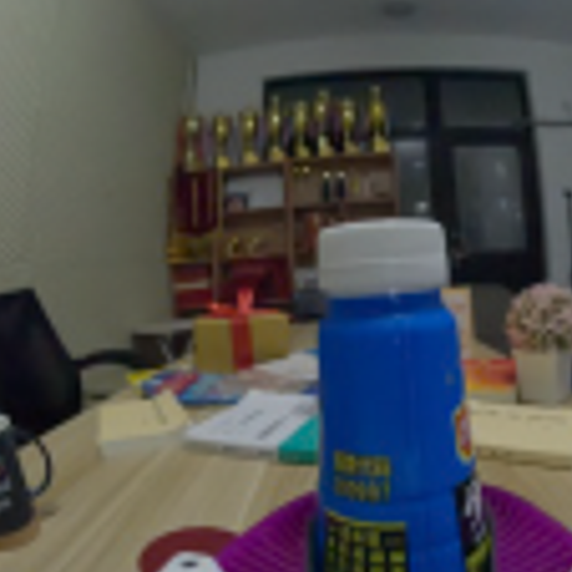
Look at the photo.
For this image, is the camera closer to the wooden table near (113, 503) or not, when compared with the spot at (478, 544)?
No.

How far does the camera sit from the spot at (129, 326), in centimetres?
The camera is 291.4 centimetres from the spot at (129, 326).

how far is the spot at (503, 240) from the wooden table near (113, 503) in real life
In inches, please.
Looks like 139.7 inches.

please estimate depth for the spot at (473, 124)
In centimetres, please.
The spot at (473, 124) sits about 330.3 centimetres away.

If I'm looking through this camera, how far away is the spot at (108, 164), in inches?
104.0 inches, roughly.

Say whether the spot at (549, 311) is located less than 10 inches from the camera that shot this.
No.

